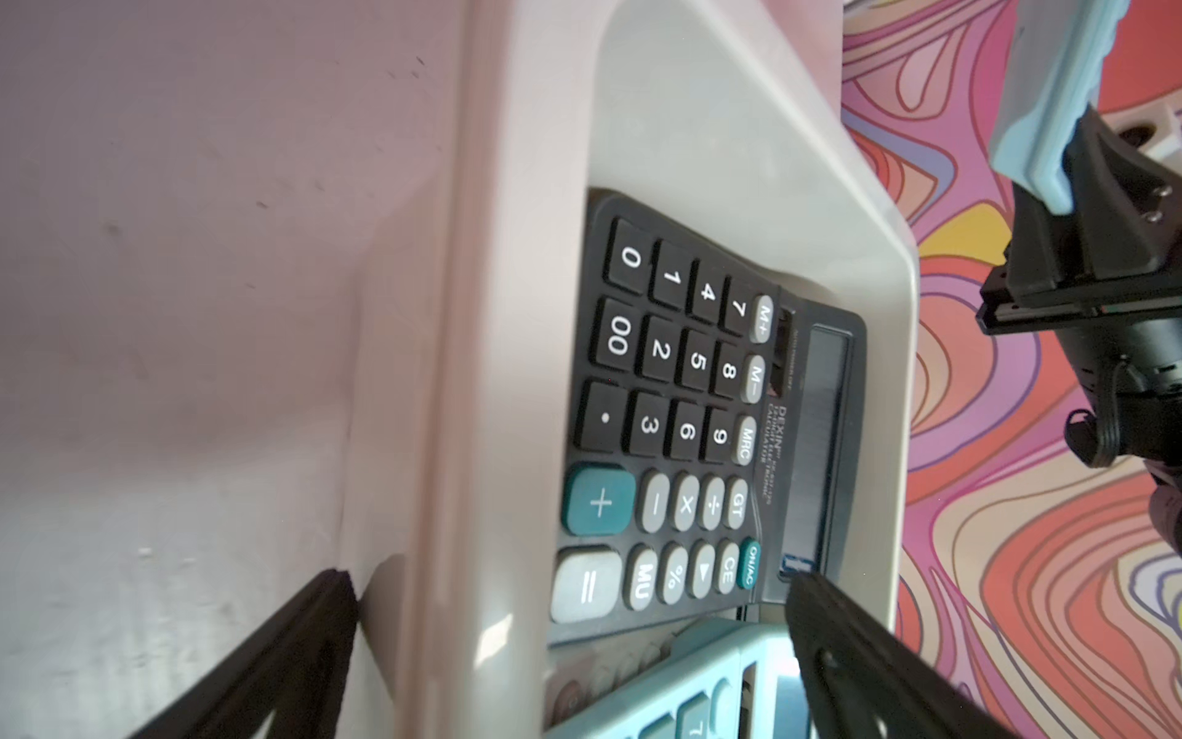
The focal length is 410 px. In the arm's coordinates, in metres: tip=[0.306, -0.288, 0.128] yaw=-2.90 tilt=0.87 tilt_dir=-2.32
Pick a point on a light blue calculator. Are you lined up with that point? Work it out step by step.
Light blue calculator: at (679, 691)
Spot straight below the gripper: (406, 483)
Error right in the image ≈ 0.051 m
Error up in the image ≈ -0.056 m
Image right, in the arm's axes = (cos(yaw), sin(yaw)) = (cos(-2.90), sin(-2.90)) = (-0.971, -0.239)
Image up, in the arm's axes = (-sin(yaw), cos(yaw)) = (0.239, -0.971)
Move = error right × image right + error up × image up = 0.051 × (-0.971, -0.239) + (-0.056) × (0.239, -0.971) = (-0.063, 0.042) m
Target = tip + move = (0.306, -0.288) + (-0.063, 0.042) = (0.243, -0.246) m
Distance to move = √((-0.063)² + 0.042²) = 0.076 m
Lined up (within 0.02 m)? 0.076 ≥ 0.02, so no
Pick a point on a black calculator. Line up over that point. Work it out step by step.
Black calculator: at (720, 371)
Spot straight below the gripper: (406, 483)
Error right in the image ≈ 0.077 m
Error up in the image ≈ 0.046 m
Image right, in the arm's axes = (cos(yaw), sin(yaw)) = (cos(-2.90), sin(-2.90)) = (-0.971, -0.239)
Image up, in the arm's axes = (-sin(yaw), cos(yaw)) = (0.239, -0.971)
Move = error right × image right + error up × image up = 0.077 × (-0.971, -0.239) + 0.046 × (0.239, -0.971) = (-0.064, -0.063) m
Target = tip + move = (0.306, -0.288) + (-0.064, -0.063) = (0.242, -0.351) m
Distance to move = √((-0.064)² + (-0.063)²) = 0.090 m
Already lined up (within 0.02 m)? 0.090 ≥ 0.02, so no
